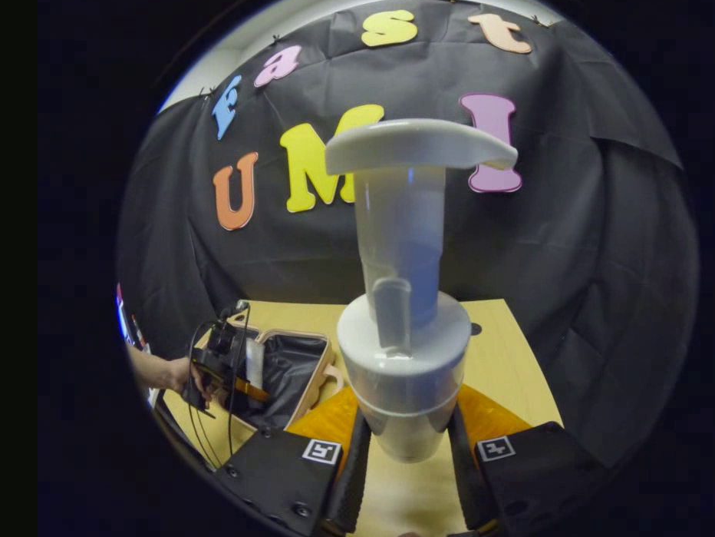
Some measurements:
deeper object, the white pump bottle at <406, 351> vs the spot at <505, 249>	The spot at <505, 249>
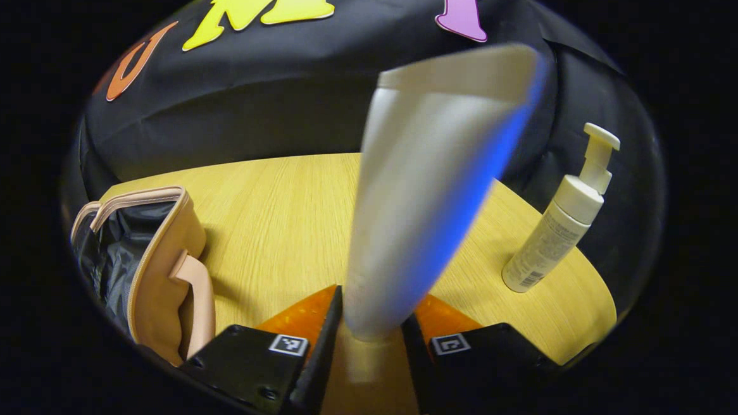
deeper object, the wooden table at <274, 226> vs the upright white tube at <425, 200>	The wooden table
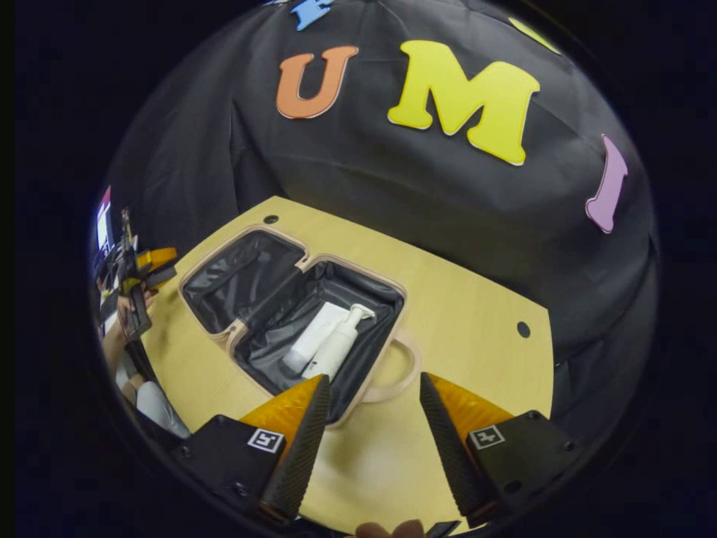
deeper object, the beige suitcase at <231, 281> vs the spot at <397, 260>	The spot at <397, 260>
